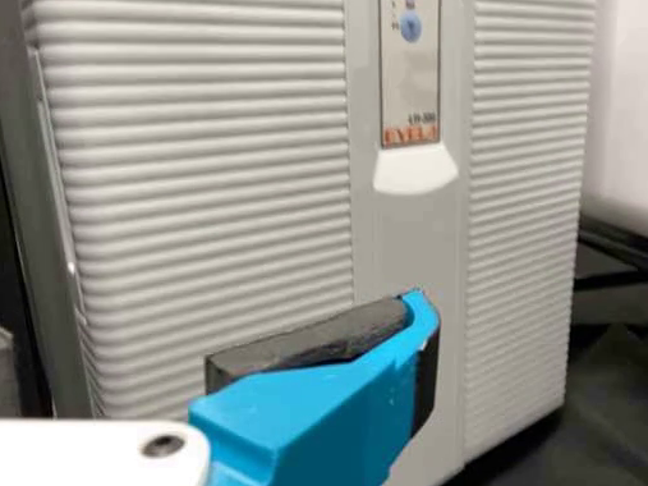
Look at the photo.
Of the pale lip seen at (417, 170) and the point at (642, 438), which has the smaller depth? pale lip seen at (417, 170)
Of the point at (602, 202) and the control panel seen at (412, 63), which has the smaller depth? control panel seen at (412, 63)
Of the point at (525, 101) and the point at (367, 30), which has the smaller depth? point at (367, 30)
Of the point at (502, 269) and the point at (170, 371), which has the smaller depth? point at (170, 371)
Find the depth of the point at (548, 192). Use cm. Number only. 33.5
